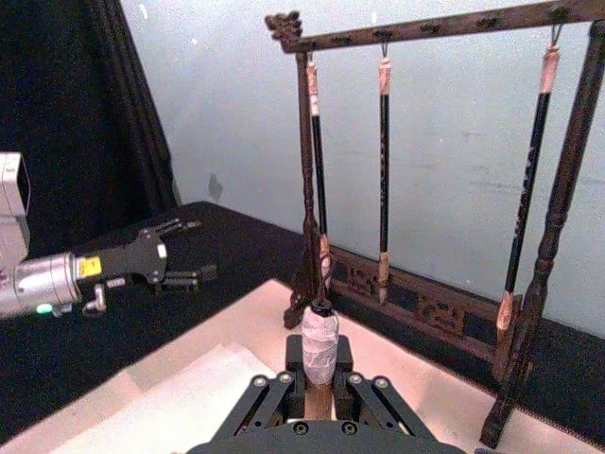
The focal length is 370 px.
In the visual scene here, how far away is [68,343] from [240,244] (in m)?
0.33

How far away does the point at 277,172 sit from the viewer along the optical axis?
0.74 meters

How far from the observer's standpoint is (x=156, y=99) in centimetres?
95.5

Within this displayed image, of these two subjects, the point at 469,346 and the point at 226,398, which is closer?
the point at 469,346

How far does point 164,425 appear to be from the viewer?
38.2cm

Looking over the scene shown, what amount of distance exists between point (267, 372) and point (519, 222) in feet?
1.02

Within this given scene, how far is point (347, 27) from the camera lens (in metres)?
0.51

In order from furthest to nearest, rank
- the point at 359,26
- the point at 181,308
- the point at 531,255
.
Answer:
the point at 181,308 > the point at 359,26 > the point at 531,255

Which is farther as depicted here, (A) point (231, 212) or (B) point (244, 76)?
(A) point (231, 212)

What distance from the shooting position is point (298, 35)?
0.38 meters

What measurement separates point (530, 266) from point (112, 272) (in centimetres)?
49.7

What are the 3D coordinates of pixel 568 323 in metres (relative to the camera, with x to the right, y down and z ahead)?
(0.328, 0.118, 0.451)

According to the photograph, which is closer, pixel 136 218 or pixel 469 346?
pixel 469 346

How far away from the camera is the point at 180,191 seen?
3.506 feet

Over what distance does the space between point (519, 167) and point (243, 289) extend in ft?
1.38

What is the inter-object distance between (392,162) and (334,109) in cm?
12.7

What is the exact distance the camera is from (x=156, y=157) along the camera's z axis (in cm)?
100.6

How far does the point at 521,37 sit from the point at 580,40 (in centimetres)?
5.1

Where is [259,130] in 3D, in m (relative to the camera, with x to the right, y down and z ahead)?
(-0.080, -0.188, 0.726)

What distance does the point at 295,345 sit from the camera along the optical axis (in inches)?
5.89

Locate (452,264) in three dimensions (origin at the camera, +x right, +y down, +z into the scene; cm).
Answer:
(21.9, 5.3, 53.6)

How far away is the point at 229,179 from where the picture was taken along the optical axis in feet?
2.85

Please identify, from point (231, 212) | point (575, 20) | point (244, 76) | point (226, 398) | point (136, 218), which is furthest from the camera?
point (136, 218)
